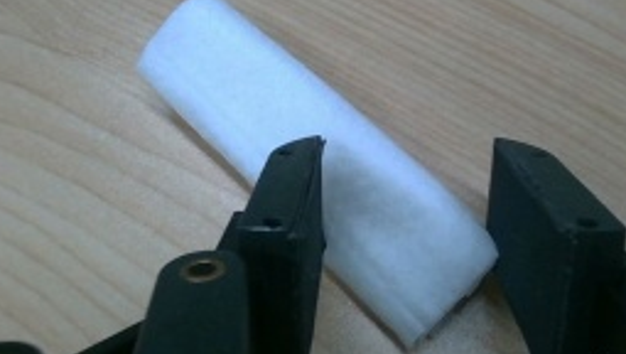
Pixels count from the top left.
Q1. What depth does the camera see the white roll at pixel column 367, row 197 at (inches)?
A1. 3.5 inches

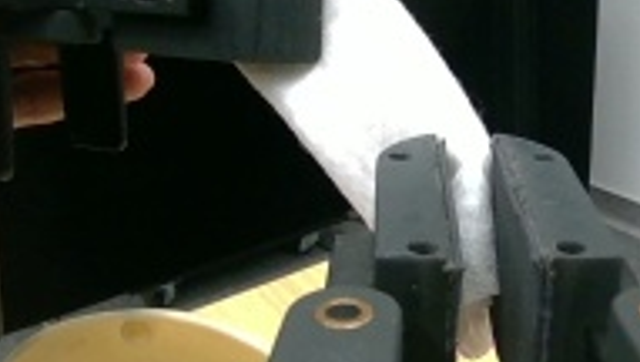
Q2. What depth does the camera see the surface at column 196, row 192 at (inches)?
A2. 61.2 inches

